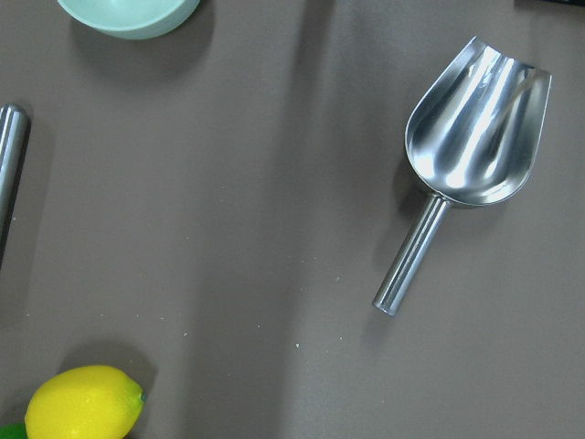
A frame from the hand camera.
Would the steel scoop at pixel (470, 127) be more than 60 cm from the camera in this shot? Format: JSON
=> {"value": false}
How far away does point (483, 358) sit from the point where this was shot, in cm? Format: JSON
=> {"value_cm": 34.4}
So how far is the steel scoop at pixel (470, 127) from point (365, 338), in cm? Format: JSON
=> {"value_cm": 19.0}
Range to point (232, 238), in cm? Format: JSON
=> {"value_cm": 36.7}
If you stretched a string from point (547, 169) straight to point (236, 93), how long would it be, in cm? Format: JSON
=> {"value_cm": 27.0}
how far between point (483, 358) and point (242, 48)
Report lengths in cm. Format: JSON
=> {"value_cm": 33.4}
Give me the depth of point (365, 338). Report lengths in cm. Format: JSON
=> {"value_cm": 35.3}
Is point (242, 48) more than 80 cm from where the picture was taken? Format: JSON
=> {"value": false}
